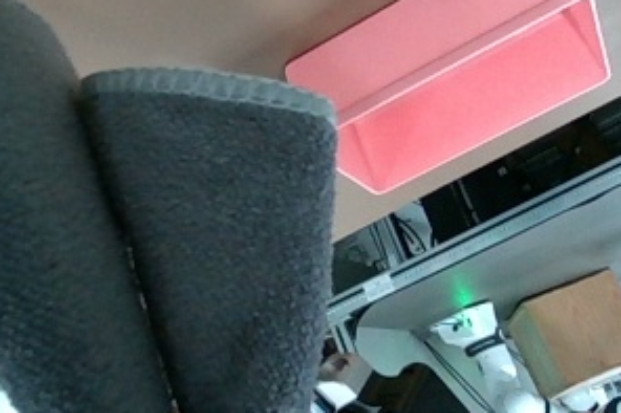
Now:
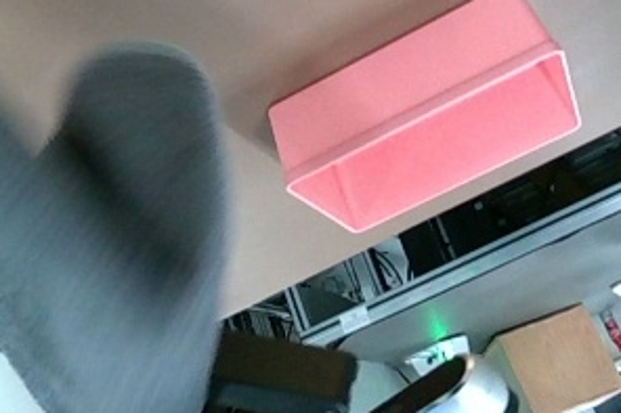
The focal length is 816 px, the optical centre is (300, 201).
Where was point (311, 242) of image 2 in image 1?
hidden
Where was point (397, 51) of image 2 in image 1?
[417, 1]
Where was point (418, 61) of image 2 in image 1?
[439, 11]
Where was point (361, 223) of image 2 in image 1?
[384, 184]
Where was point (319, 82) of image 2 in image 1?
[337, 37]
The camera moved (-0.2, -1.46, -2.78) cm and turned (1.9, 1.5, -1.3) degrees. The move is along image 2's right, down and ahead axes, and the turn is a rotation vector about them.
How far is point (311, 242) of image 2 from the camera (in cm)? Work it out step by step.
In image 1: hidden, so can't triangulate
Depth by eye ~ 141.4 cm
